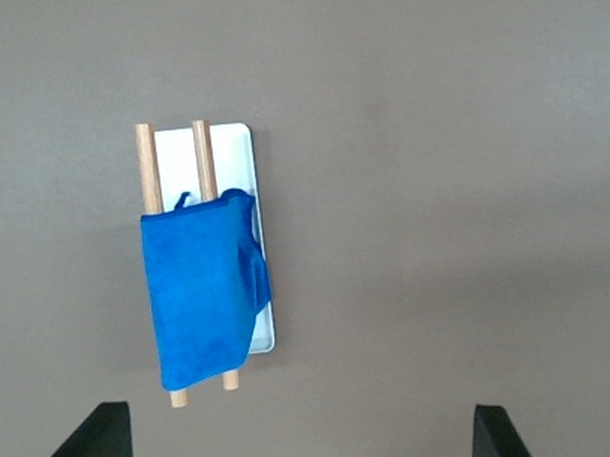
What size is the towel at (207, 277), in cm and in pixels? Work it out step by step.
Real size: about 14.4 cm
Edge pixels: (197, 204), (221, 371)
Size in the image = sqrt((221 - 197)^2 + (371 - 204)^2) = 169 px
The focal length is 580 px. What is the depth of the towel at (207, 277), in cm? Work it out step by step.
Depth = focal length * real size / size in the image = 580 * 14.4 / 169 = 49.4 cm
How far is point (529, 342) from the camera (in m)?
0.624
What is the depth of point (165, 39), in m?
0.587
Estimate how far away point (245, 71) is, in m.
0.591
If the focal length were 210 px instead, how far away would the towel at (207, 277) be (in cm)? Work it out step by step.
Depth = focal length * real size / size in the image = 210 * 14.4 / 169 = 17.9 cm
